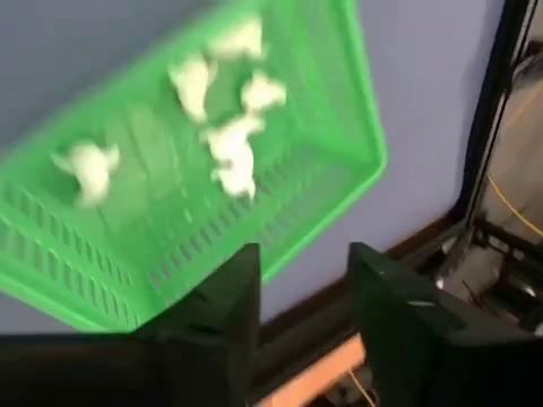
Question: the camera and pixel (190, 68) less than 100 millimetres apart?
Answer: no

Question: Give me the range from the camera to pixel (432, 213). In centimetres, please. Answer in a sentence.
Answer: Pixel (432, 213) lies at roughly 37.1 centimetres from the camera.

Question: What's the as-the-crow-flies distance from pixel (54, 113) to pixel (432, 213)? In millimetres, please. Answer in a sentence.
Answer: The actual distance between pixel (54, 113) and pixel (432, 213) is close to 340 millimetres.

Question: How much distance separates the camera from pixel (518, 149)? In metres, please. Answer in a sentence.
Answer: From the viewpoint of this photo, pixel (518, 149) is 2.485 metres away.

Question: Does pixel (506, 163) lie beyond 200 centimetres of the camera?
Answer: yes

